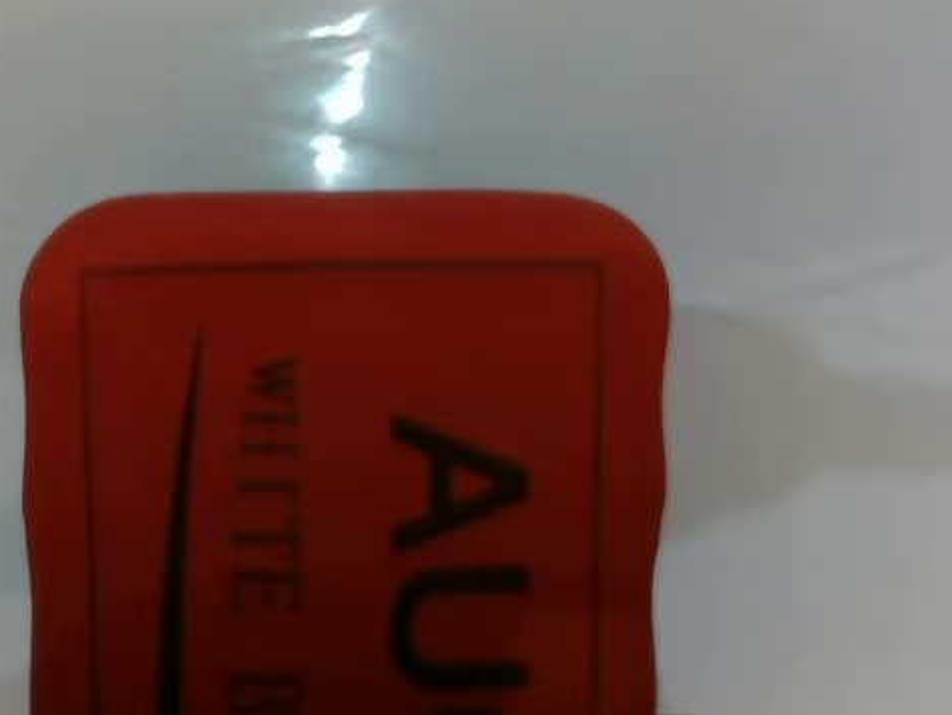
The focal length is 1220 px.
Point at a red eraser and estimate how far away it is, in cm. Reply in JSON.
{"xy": [342, 481], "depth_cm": 9.8}
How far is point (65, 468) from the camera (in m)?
0.098
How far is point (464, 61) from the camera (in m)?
0.142
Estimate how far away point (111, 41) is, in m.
0.138
